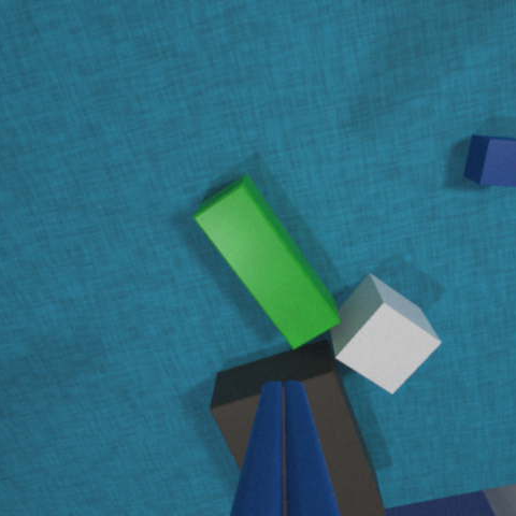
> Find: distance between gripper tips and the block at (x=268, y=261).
112 mm
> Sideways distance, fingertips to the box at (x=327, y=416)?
26 mm right
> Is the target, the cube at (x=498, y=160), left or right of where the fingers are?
Right
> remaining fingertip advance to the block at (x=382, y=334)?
102 mm
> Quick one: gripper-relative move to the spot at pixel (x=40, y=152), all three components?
131 mm left, 54 mm up and 141 mm forward
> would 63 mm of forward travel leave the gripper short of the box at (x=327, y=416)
Yes
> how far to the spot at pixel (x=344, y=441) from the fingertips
160 mm
